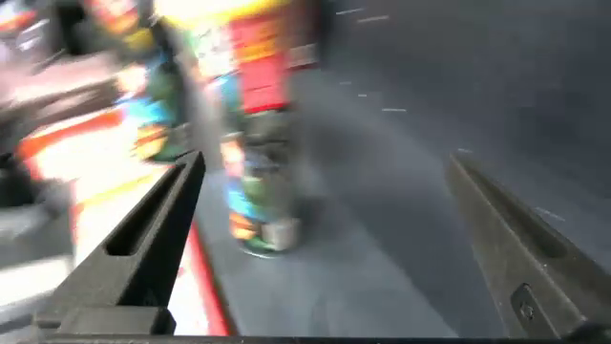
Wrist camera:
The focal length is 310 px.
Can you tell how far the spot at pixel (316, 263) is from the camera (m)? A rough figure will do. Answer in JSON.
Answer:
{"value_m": 0.29}
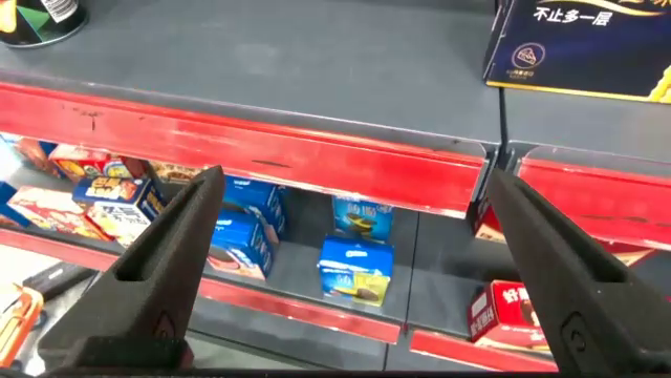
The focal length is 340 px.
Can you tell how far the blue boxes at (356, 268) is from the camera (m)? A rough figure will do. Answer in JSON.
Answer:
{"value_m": 0.48}
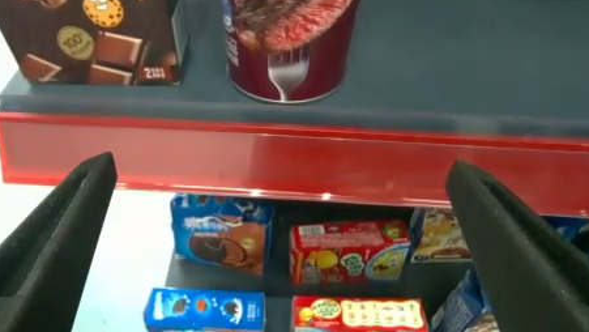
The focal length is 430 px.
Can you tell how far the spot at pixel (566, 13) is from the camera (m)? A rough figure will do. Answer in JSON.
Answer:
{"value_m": 0.31}
